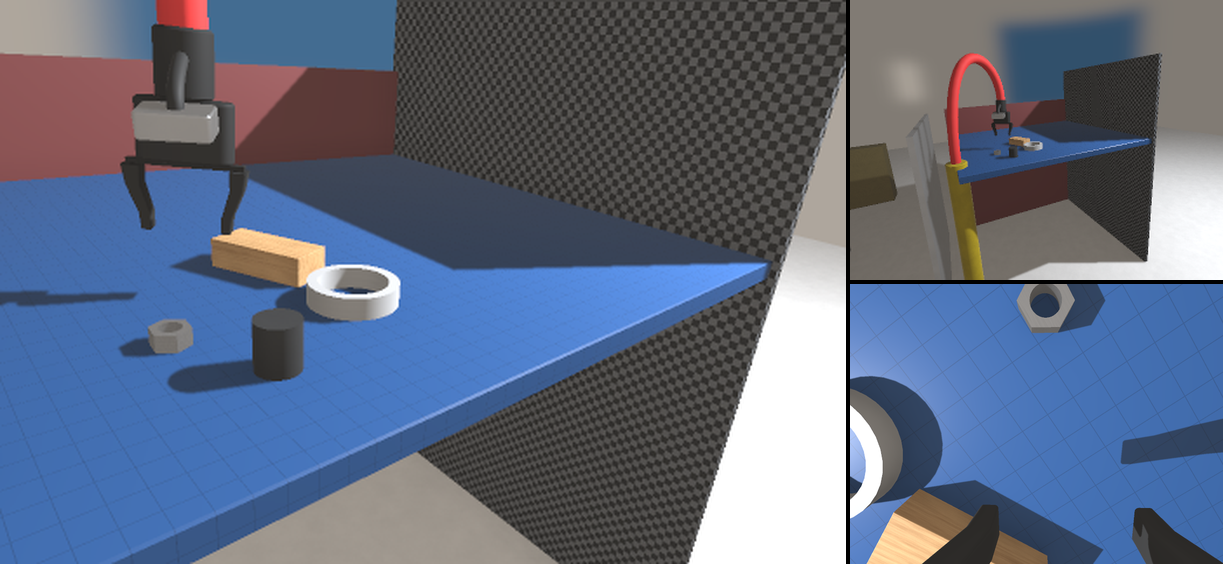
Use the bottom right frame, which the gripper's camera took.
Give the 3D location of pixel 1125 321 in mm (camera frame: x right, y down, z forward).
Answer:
(64, -73, 161)

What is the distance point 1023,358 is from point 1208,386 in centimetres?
14.0

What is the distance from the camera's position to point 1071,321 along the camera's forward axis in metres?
0.161

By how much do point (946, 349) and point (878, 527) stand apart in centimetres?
15.9

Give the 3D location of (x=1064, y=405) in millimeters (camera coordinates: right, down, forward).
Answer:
(21, -14, 172)

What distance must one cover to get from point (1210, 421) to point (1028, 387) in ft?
0.467

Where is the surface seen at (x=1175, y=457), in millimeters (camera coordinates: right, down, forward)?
(111, 27, 179)

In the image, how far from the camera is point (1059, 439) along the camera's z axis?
0.579 feet

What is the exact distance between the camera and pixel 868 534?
7.52 inches

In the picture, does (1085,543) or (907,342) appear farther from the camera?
(1085,543)

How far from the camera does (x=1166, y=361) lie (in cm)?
16.6

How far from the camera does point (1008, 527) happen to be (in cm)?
19.0

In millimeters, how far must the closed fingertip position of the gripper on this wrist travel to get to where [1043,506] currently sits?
76

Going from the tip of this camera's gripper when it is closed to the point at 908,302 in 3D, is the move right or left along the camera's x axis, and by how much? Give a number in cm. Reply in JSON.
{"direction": "left", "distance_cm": 10.5}

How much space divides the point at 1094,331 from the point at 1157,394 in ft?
0.220

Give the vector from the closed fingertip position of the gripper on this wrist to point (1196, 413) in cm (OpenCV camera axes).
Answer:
(10.8, -5.8, 5.9)

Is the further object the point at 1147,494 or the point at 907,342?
the point at 1147,494

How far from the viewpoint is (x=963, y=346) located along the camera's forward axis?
16.4 centimetres

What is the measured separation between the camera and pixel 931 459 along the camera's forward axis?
179 millimetres

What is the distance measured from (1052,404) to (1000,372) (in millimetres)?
46

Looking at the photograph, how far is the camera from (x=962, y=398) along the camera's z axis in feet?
0.560

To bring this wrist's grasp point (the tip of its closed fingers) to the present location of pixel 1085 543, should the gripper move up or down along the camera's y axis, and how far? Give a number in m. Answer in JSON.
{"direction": "down", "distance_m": 0.052}

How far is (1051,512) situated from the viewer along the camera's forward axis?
18.8 cm

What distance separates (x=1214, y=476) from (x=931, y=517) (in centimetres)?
22.2
